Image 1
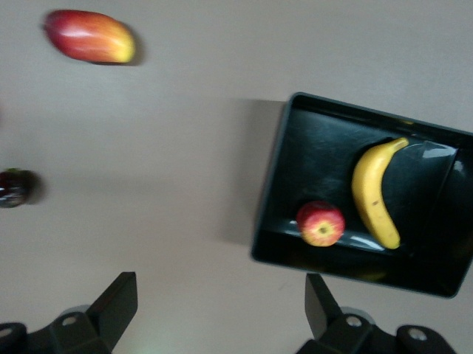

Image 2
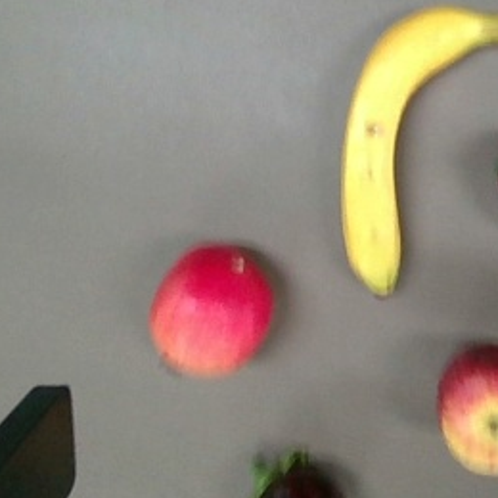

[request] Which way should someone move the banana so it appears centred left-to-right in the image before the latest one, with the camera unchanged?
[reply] left
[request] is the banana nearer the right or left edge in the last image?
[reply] right
